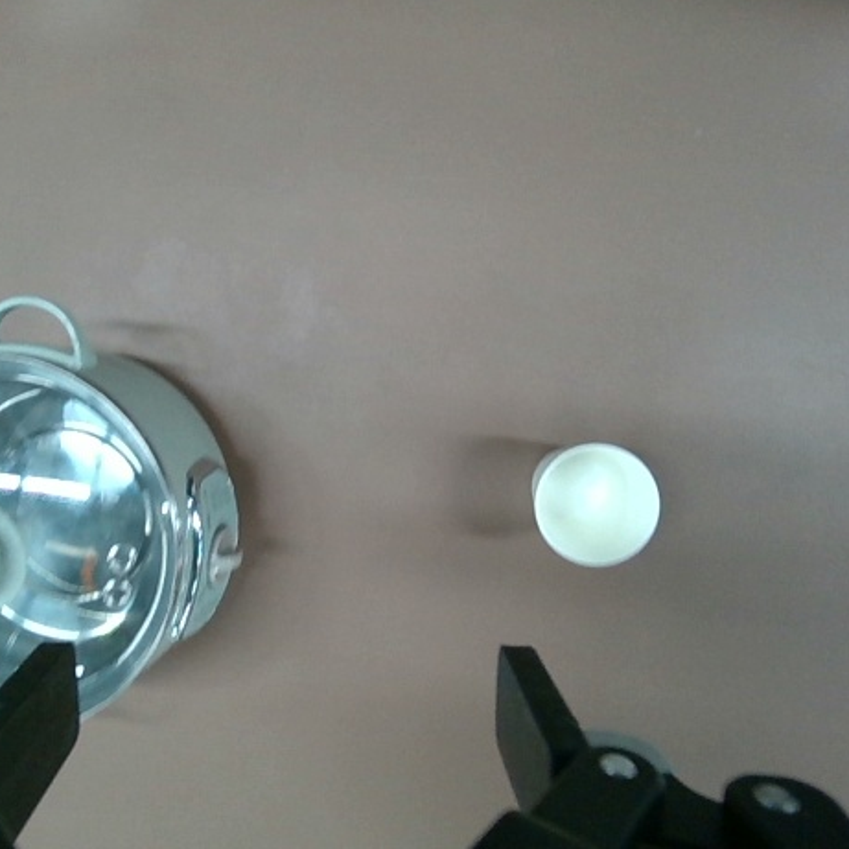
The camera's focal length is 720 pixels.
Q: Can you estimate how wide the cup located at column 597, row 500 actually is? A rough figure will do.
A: Around 3in, I'd say.
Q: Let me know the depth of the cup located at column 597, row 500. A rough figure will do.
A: Maybe 18in.
